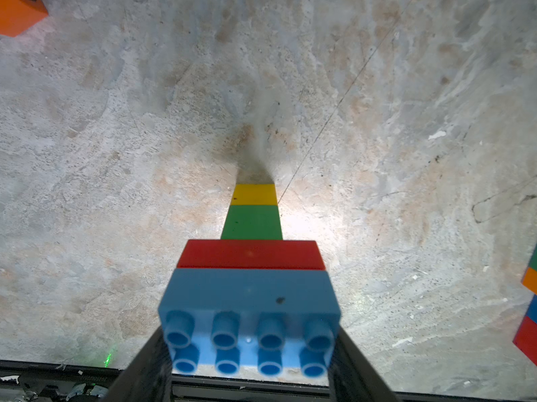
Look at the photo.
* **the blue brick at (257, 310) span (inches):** 2.4
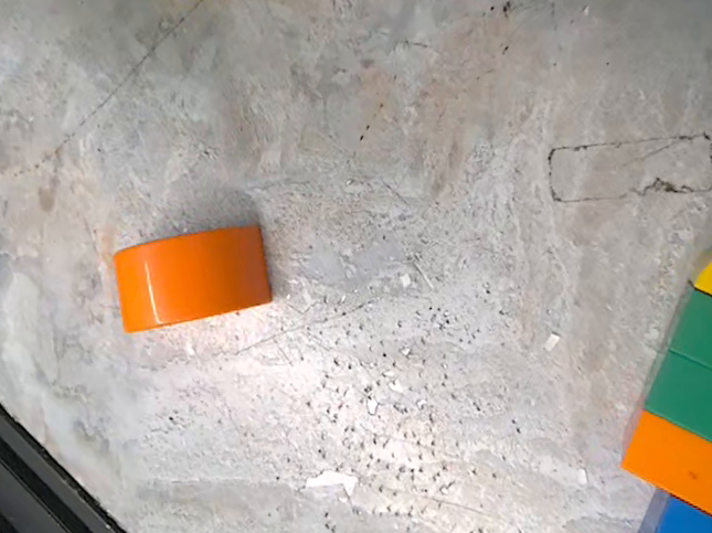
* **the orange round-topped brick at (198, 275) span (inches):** 2.4
